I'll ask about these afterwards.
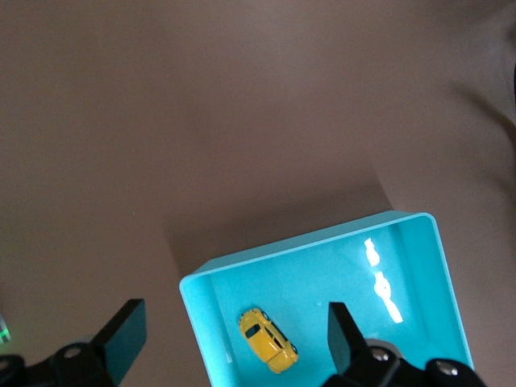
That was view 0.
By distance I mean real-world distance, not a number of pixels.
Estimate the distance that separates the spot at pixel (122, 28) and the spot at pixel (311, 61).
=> 11.3 inches
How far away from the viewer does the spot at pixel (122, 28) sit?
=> 18.3 inches
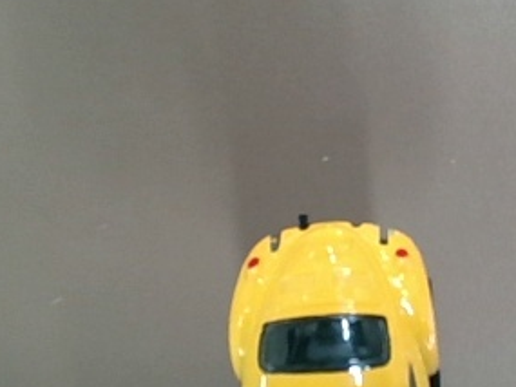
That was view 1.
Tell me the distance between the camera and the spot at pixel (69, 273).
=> 10.8 inches
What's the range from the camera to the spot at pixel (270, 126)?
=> 9.9 inches
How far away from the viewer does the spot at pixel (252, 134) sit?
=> 10.0 inches
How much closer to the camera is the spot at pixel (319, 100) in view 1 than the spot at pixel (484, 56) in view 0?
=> 7.5 inches
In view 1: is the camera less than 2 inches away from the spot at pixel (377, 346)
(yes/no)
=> No
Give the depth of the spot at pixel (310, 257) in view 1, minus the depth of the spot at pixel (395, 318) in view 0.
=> -12.8 inches
